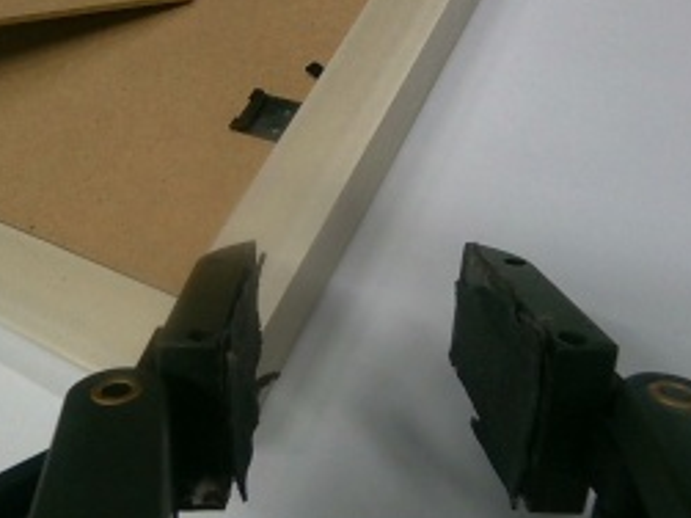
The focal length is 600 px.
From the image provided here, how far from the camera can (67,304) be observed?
5.01 inches

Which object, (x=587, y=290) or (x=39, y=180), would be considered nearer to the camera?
(x=587, y=290)

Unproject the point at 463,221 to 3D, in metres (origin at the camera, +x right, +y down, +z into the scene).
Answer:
(0.029, -0.009, 0.151)

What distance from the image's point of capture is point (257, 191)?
13.4 cm

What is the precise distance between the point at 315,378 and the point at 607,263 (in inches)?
2.80

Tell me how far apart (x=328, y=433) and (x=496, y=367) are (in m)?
0.06

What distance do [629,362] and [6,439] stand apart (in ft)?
0.48

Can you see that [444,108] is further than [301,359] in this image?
Yes

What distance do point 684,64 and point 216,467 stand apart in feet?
0.52

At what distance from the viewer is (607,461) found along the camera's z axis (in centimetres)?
7.0

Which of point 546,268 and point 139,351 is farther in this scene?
point 546,268

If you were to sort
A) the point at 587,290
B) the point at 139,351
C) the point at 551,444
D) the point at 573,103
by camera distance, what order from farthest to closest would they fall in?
1. the point at 573,103
2. the point at 587,290
3. the point at 139,351
4. the point at 551,444

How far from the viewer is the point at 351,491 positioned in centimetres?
12.3

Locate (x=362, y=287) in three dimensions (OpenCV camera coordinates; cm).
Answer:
(0.4, 0.7, 14.6)

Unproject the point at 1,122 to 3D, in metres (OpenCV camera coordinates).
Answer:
(-0.108, -0.043, 0.179)

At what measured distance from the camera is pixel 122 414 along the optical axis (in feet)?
0.21

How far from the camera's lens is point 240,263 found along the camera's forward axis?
94 millimetres

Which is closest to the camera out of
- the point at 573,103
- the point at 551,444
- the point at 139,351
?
the point at 551,444

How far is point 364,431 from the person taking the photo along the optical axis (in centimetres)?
12.9

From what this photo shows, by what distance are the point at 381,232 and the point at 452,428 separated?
5.2 cm

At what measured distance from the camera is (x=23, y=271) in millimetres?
138

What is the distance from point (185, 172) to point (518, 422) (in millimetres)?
109

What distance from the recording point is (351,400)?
0.435ft
